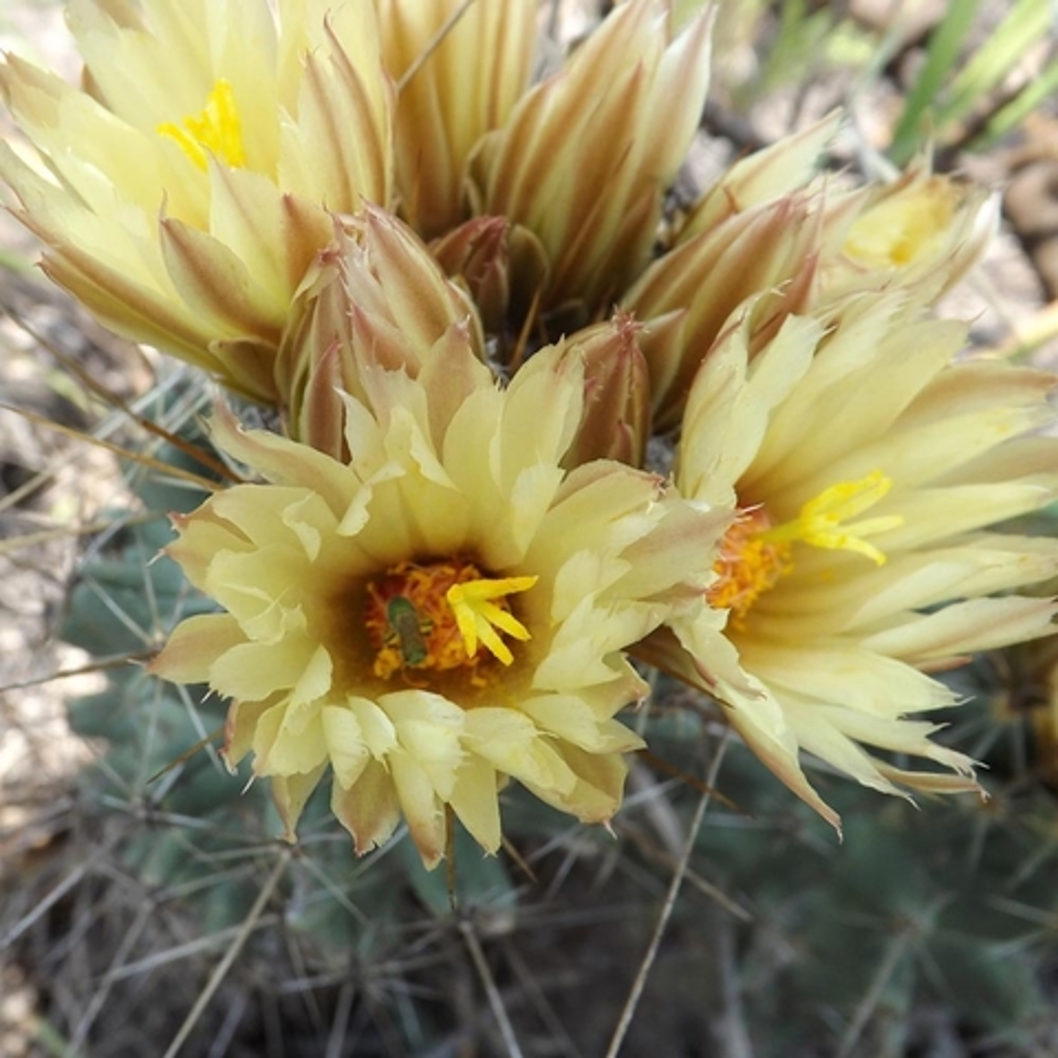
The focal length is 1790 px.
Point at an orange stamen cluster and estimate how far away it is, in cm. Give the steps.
Pixel: (428, 616)
Opposite edges: (373, 666), (477, 567)
Size in pixels = √((477 - 373)² + (666 - 567)²) = 144 px
True size ≈ 1.5 cm
Distance = focal length · true size / size in pixels = 1790 · 1.5 / 144 = 18.6 cm
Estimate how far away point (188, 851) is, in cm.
25.3
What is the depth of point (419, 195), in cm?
20.0
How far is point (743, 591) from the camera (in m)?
0.197
